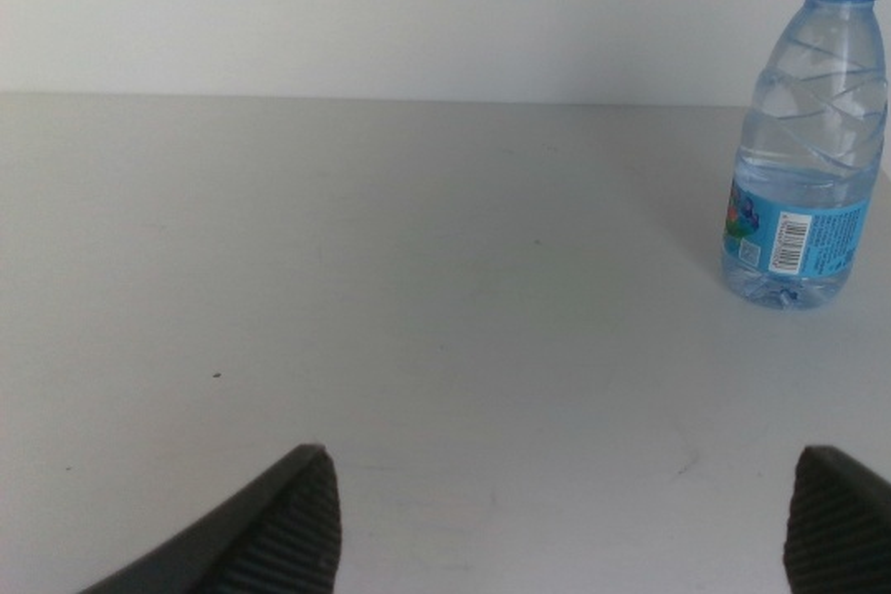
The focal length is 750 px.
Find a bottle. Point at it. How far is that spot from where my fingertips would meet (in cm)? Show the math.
Where the fingertips would meet: pixel (570, 494), depth ≈ 11.9 cm
Bottle: pixel (814, 124), depth ≈ 32.9 cm
Forward = object depth - fingertip depth = 32.9 - 11.9 = 21.0 cm
Right of the fingertips ≈ 11.8 cm
Down from the fingertips ≈ -10.6 cm
Distance = √(forward² + right² + down²) = √(21.0² + 11.8² + (-10.6)²) = 26.3 cm
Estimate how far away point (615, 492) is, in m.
0.303
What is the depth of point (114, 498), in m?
0.298
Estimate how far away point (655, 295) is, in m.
0.413
